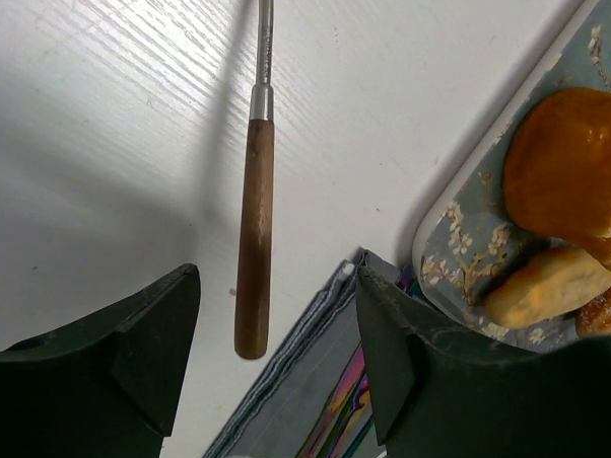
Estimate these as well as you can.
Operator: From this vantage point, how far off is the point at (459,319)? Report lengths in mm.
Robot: About 334 millimeters from the camera.
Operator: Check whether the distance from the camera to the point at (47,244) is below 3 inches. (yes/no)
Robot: No
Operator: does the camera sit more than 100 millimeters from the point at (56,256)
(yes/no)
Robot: Yes
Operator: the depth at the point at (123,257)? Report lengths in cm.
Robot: It's roughly 18 centimeters from the lens.
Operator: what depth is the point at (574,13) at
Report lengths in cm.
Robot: 28 centimeters, roughly.
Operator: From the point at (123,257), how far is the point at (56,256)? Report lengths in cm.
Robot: About 3 centimeters apart.
